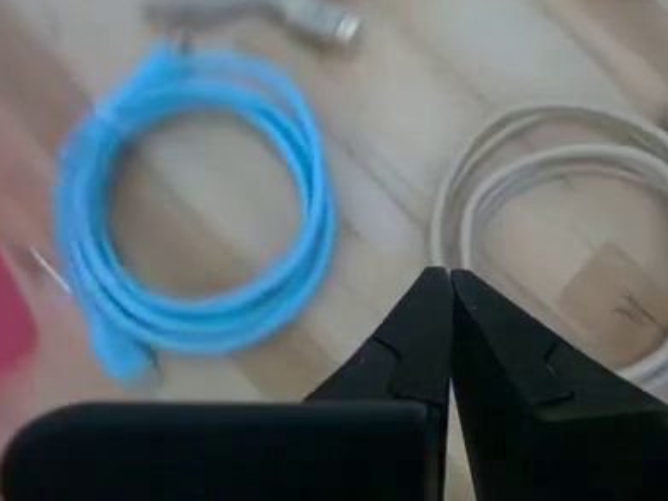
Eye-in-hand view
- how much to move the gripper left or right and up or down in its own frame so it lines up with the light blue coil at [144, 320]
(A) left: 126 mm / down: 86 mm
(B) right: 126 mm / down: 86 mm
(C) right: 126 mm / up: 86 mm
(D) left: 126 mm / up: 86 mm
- (A)
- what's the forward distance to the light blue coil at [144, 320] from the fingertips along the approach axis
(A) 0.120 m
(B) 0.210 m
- (A)
